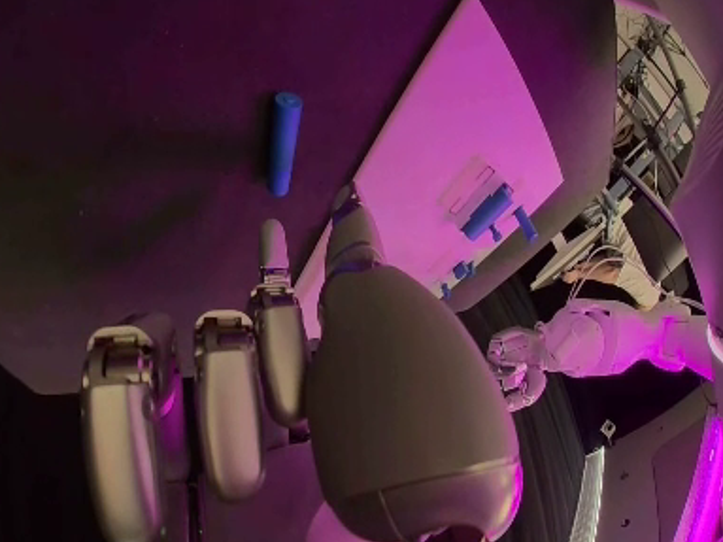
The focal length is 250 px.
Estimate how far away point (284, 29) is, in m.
0.092
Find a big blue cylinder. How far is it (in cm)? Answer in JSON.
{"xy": [287, 108], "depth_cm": 10.9}
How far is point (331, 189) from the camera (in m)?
0.182
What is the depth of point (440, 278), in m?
0.411
